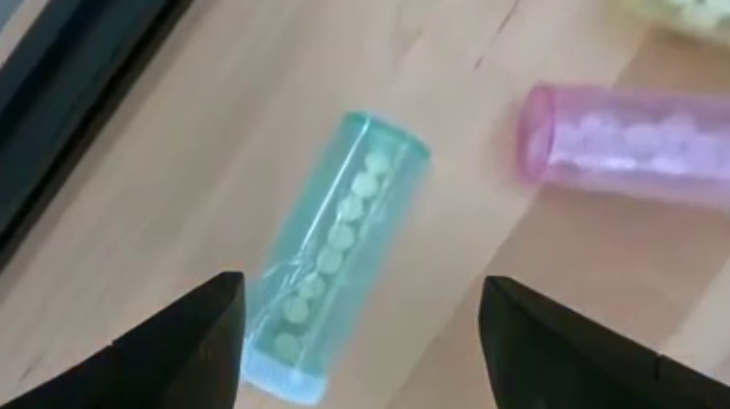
[request] Dragging a cursor across the photo from the right edge to the left edge, which would it pass first, the pink vial located at (680, 152) or the green vial located at (333, 254)?
(A) the pink vial
(B) the green vial
[reply] (A)
[request] Assuming the lens faces south, is the pink vial located at (680, 152) east or west of the green vial located at (333, 254)?
(A) east
(B) west
[reply] (B)
